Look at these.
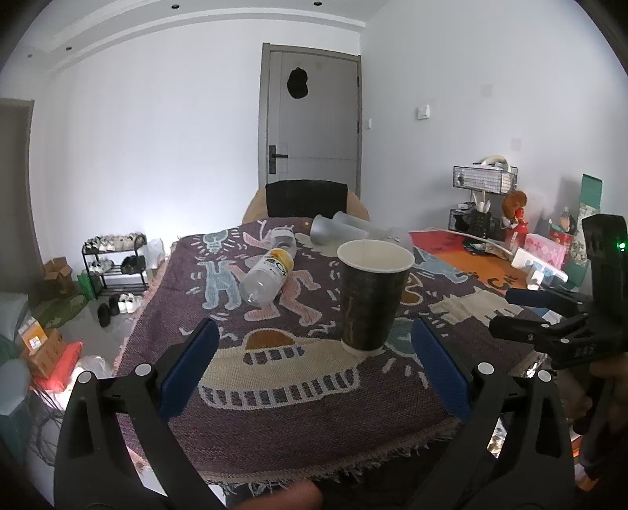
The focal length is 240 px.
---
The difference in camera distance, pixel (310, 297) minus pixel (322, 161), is -153 centimetres.
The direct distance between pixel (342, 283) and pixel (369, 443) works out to 18 centimetres.
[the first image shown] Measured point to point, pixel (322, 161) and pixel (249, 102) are 80 centimetres apart.
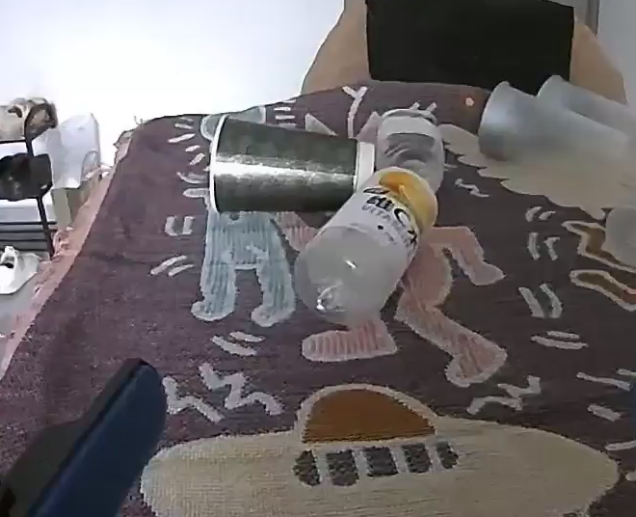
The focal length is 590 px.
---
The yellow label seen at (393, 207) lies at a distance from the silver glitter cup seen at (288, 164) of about 13 centimetres.
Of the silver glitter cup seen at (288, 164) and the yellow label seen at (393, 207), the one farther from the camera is the silver glitter cup.
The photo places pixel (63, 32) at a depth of 181 centimetres.
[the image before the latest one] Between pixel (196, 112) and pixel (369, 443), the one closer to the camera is pixel (369, 443).
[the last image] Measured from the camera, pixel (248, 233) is 50 centimetres away.
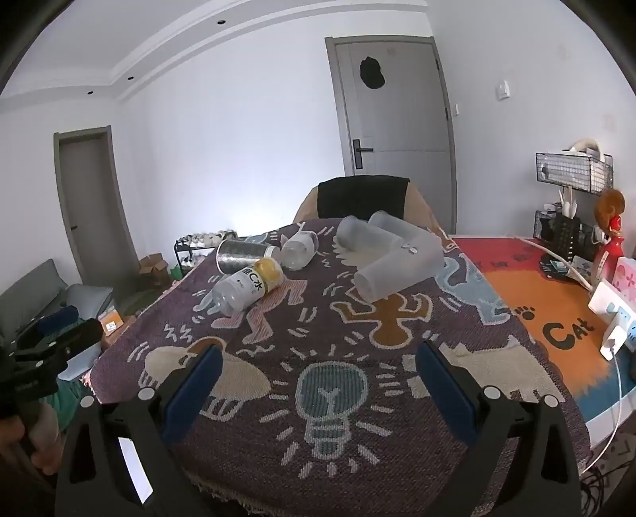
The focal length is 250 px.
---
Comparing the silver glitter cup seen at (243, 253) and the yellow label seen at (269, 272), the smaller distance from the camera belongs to the yellow label.
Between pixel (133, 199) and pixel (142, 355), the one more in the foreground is pixel (142, 355).
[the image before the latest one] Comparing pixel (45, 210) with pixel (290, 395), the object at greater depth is pixel (45, 210).
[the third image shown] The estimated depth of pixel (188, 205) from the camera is 212 centimetres.
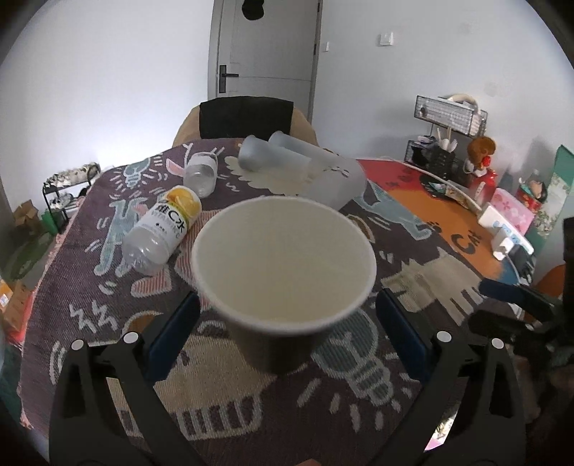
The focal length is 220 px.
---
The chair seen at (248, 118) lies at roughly 65 centimetres from the camera.
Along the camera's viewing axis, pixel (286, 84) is 155 centimetres out.
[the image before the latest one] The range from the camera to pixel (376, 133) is 160 centimetres.
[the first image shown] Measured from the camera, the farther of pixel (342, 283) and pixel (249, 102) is pixel (249, 102).
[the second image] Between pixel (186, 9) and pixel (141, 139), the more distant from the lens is pixel (186, 9).
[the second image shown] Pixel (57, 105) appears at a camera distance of 193 centimetres.
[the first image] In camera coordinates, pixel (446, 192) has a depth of 114 centimetres.
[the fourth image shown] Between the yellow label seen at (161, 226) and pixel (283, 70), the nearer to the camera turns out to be the yellow label seen at (161, 226).
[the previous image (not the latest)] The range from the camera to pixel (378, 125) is 157 centimetres.
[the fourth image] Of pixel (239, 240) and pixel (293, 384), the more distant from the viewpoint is pixel (293, 384).
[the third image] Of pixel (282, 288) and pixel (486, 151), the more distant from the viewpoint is pixel (486, 151).
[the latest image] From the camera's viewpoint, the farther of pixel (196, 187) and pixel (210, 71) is pixel (210, 71).
